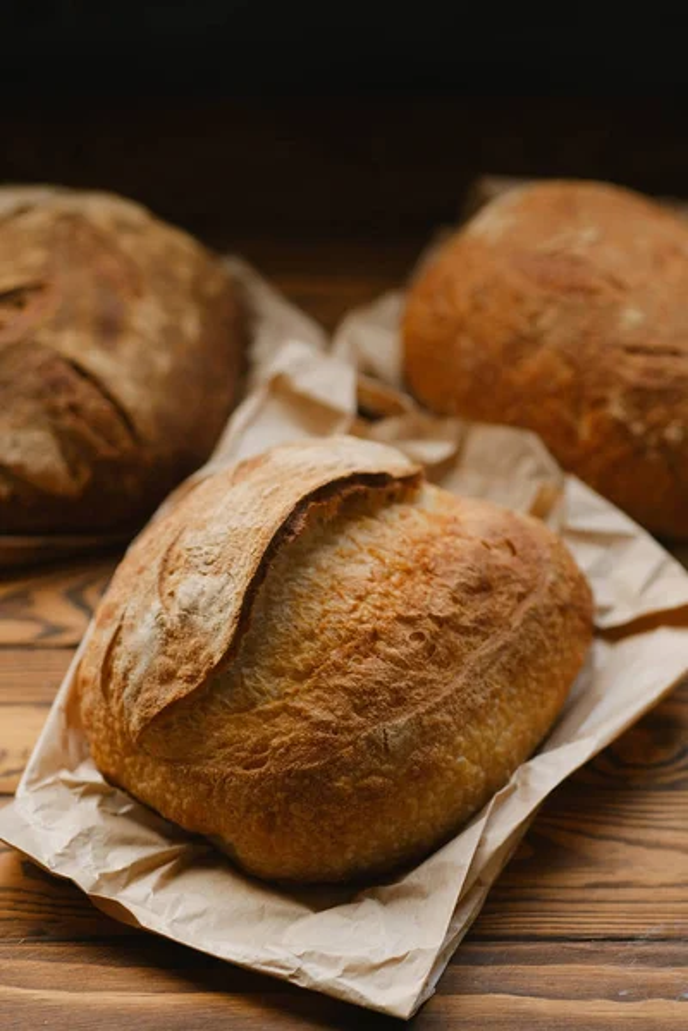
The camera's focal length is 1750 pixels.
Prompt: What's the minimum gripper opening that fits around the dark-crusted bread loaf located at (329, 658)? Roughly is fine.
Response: 7 inches

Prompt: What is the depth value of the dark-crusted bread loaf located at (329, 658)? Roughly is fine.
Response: 27 inches

